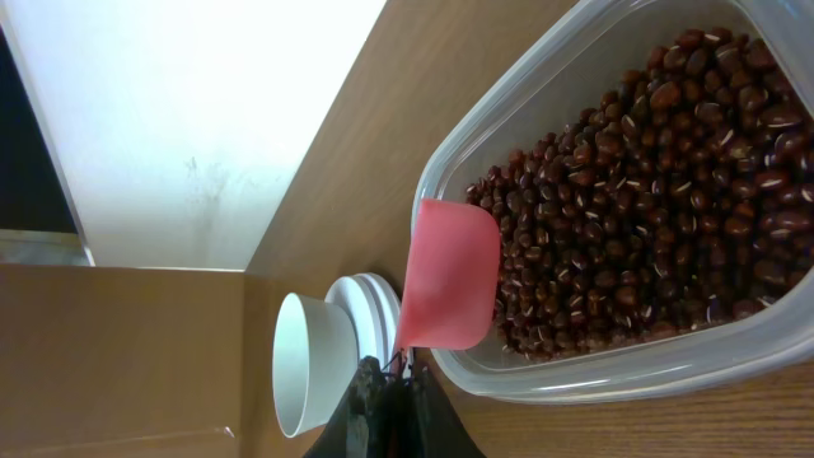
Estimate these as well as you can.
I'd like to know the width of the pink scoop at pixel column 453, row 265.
1.0 inches
